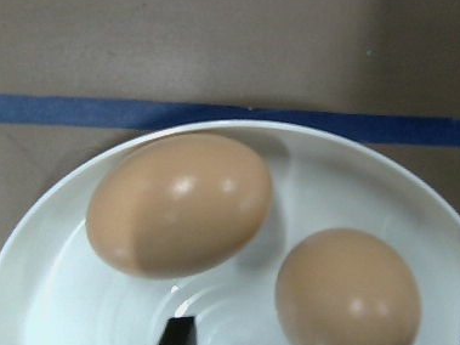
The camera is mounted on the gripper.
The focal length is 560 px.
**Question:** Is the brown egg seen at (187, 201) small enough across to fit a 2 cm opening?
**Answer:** no

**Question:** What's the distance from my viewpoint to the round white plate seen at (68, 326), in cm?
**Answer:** 20.1 cm

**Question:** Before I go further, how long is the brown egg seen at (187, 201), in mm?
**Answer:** 56 mm

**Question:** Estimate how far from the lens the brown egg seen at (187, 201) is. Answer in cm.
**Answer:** 15.7 cm

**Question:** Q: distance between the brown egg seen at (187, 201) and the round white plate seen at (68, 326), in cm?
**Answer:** 8.1 cm

